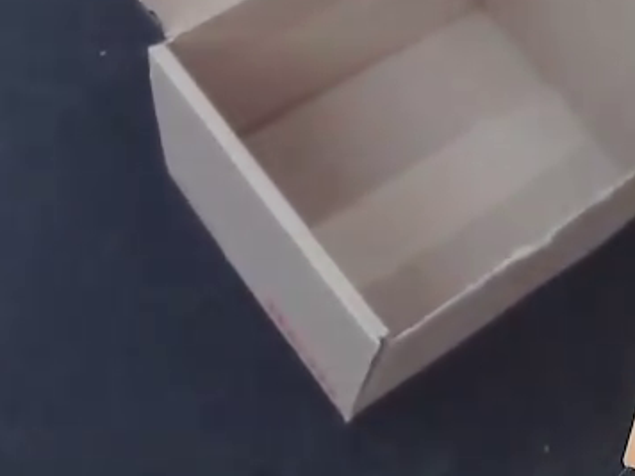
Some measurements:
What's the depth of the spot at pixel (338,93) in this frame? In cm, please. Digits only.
41.7
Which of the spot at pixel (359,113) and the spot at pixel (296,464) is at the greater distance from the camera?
spot at pixel (359,113)
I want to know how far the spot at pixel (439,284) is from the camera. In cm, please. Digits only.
38.4
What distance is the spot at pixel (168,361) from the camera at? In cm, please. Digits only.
36.6
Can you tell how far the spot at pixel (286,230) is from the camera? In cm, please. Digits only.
29.5
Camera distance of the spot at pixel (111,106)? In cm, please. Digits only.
41.1
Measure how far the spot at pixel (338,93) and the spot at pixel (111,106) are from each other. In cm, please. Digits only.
9.7
